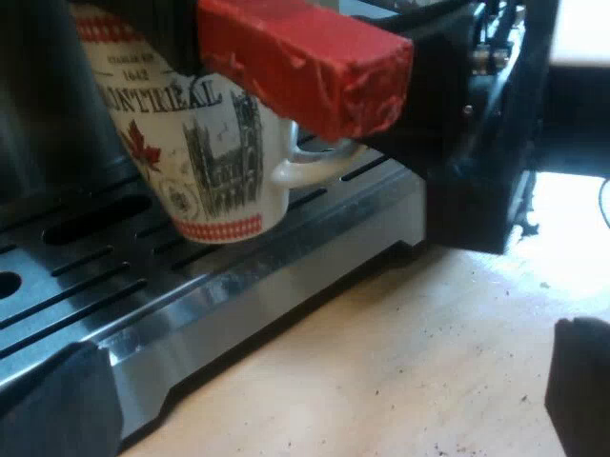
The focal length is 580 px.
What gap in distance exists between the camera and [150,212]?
0.966ft

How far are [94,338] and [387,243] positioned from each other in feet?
0.527

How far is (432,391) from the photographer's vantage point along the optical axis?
27.5cm

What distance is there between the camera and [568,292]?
32.8 centimetres

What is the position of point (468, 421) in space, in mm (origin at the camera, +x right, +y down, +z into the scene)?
(70, 81, 263)

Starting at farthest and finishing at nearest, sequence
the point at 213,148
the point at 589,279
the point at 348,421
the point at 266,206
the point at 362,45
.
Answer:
the point at 589,279 → the point at 348,421 → the point at 266,206 → the point at 213,148 → the point at 362,45

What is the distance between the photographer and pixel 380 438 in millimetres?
256

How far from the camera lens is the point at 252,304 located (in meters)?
0.265

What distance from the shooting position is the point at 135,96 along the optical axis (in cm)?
19.0

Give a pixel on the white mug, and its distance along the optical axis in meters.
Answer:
[205, 143], 0.204 meters

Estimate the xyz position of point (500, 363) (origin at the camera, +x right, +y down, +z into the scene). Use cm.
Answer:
(9.3, 6.0, 28.9)

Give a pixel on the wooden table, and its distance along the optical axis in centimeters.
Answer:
(400, 362), 28.8 centimeters

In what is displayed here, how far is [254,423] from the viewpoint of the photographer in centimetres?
26.1

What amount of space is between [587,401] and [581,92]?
0.273 ft

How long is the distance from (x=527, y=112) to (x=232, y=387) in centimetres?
19.5

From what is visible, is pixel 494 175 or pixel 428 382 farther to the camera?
pixel 428 382

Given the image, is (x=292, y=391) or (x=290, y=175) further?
(x=292, y=391)

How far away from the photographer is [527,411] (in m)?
0.268

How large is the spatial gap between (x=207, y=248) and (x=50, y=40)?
123 millimetres
